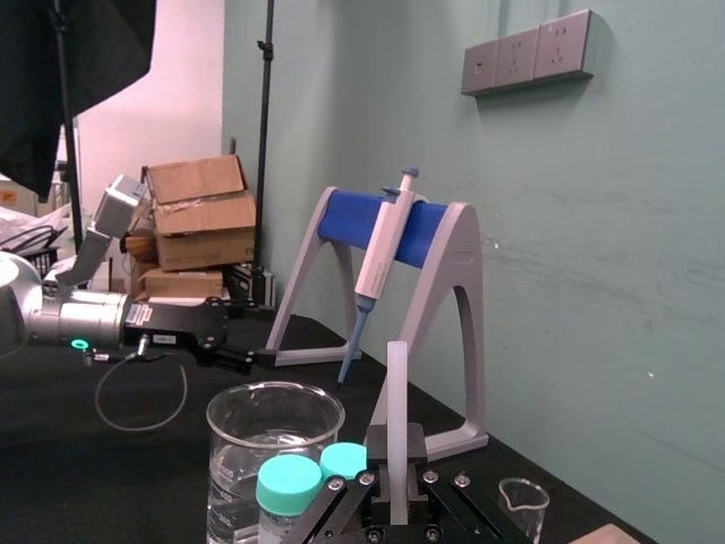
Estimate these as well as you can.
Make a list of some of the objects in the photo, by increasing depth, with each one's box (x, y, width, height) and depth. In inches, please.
- bottle with turquoise cap: [256, 454, 66, 90]; 9.0 in
- bottle with turquoise cap: [319, 442, 48, 39]; 10.1 in
- small glass beaker: [206, 382, 140, 162]; 13.7 in
- small glass beaker: [498, 477, 51, 67]; 14.7 in
- blue and white pipette stand: [265, 187, 223, 273]; 16.6 in
- white pipette: [338, 167, 86, 221]; 18.4 in
- grey wall socket: [461, 10, 135, 86]; 27.9 in
- black softbox light: [0, 0, 156, 198]; 40.7 in
- black light stand: [253, 0, 21, 271]; 42.9 in
- black light stand: [51, 0, 32, 253]; 43.6 in
- cardboard box: [0, 179, 36, 36]; 59.2 in
- cardboard box: [142, 269, 81, 29]; 67.5 in
- cardboard box: [144, 155, 112, 116]; 70.0 in

